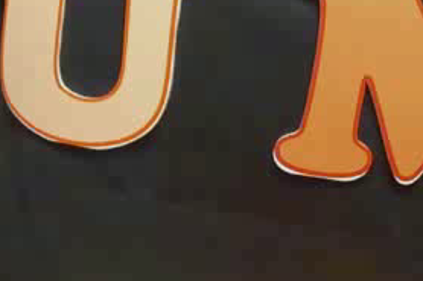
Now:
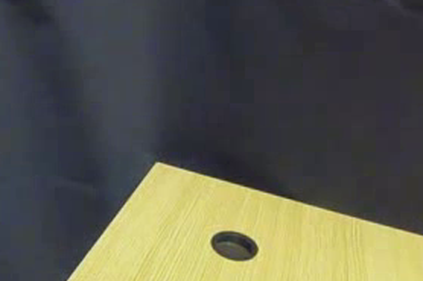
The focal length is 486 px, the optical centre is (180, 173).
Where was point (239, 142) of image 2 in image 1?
out of view
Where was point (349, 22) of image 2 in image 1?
[113, 215]
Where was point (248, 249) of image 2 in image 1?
out of view
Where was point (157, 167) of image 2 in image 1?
out of view
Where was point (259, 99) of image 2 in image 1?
out of view
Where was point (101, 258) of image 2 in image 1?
out of view
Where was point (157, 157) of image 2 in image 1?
out of view
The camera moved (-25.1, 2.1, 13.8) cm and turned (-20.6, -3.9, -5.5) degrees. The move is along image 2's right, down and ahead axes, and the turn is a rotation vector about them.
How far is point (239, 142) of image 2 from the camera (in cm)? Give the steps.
Same point in image 1: out of view, so can't triangulate
Depth ≈ 68.1 cm
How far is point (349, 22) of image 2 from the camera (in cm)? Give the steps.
Same point in image 1: (113, 215)
Lens distortion: too large to triangulate
Depth ≈ 54.8 cm
